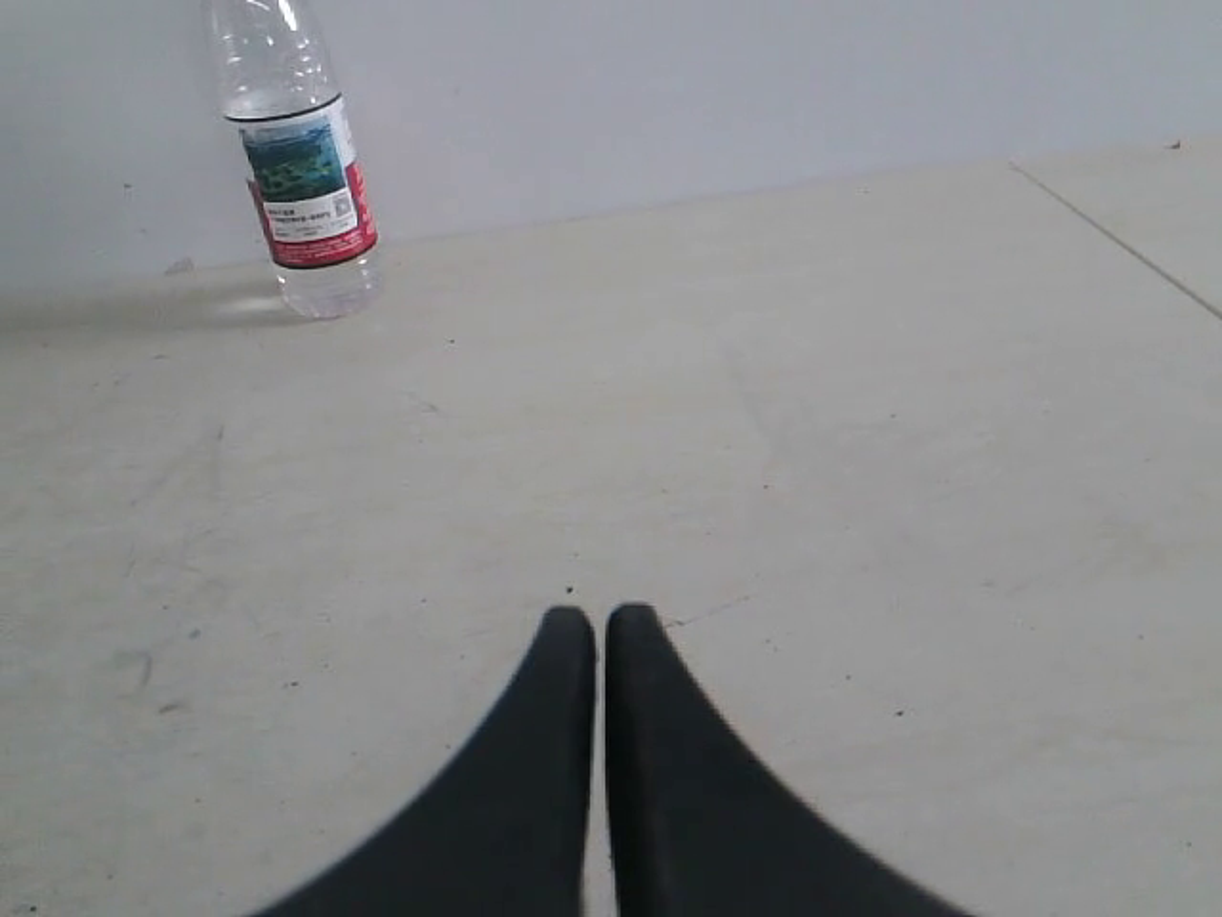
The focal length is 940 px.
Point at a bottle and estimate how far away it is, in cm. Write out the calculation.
Position in the image: (281, 100)
Edges: (250, 166), (350, 133)
Size in the image = sqrt((350 - 250)**2 + (166 - 133)**2) = 105 px
Physical size ~ 5.9 cm
Depth = focal length * physical size / size in the image = 940 * 5.9 / 105 = 52.8 cm
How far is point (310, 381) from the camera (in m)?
0.538
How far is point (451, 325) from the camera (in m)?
0.578
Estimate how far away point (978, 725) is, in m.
0.306
